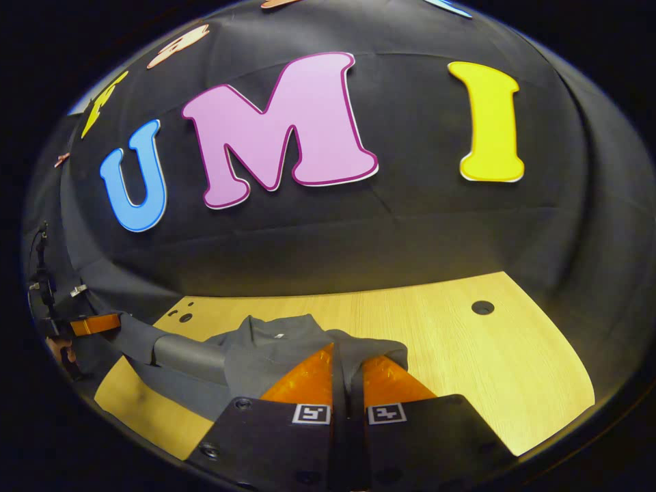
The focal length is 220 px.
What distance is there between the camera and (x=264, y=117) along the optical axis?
1.020 ft

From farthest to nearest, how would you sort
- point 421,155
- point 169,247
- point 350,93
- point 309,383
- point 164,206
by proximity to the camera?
point 169,247 → point 164,206 → point 421,155 → point 350,93 → point 309,383

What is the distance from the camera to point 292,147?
342 mm

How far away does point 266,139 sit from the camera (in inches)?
13.12

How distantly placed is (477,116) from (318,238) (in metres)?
0.425

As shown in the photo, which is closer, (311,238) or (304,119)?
(304,119)

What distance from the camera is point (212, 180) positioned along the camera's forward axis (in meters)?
0.378

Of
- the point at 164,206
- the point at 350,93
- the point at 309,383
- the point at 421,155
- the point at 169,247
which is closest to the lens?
the point at 309,383

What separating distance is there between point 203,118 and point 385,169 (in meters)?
0.379

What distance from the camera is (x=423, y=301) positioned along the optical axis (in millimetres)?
461

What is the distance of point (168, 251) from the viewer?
0.514m

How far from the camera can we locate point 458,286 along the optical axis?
18.60 inches

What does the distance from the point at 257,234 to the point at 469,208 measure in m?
0.447

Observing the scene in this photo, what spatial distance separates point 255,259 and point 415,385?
487 millimetres

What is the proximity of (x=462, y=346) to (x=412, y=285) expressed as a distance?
0.244 meters

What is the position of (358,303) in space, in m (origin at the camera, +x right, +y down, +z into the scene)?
(0.074, 0.162, 0.518)

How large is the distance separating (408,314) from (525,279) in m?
0.388

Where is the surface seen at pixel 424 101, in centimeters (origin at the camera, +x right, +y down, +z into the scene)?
(15.5, -27.7, 26.1)

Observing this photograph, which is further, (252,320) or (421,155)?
(252,320)

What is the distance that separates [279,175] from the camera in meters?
0.370

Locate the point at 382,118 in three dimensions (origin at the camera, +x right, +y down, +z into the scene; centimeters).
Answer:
(8.5, -24.0, 29.5)

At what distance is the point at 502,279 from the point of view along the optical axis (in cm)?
43.4
